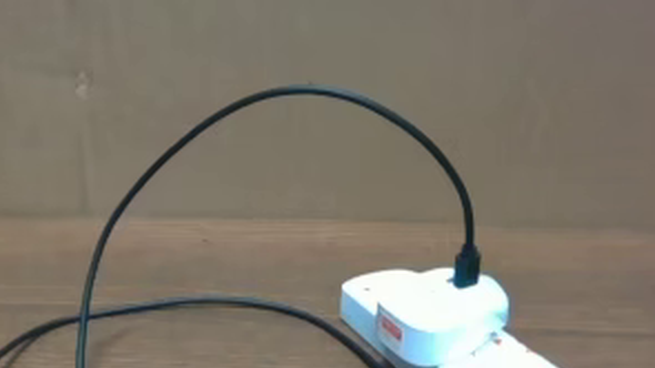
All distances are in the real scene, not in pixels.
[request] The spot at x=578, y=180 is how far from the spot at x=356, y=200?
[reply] The real-world distance between the spot at x=356, y=200 and the spot at x=578, y=180 is approximately 7.2 inches.
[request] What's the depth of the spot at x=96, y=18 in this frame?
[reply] The spot at x=96, y=18 appears at a camera distance of 22.6 inches.
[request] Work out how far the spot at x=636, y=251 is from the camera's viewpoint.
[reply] Seen from the camera, the spot at x=636, y=251 lies at a depth of 23.9 inches.
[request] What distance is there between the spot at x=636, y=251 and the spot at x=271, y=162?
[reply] distance from the spot at x=636, y=251 to the spot at x=271, y=162 is roughly 11.7 inches
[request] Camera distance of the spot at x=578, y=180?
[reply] The camera is separated from the spot at x=578, y=180 by 25.1 inches.
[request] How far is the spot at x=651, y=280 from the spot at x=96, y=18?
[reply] The estimated distance from the spot at x=96, y=18 to the spot at x=651, y=280 is 18.4 inches.
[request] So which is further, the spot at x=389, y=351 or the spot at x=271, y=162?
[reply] Checking the spot at x=389, y=351 against the spot at x=271, y=162, the farther from the camera turns out to be the spot at x=271, y=162.
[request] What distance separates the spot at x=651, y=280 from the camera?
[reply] In camera coordinates, the spot at x=651, y=280 has a depth of 22.2 inches.
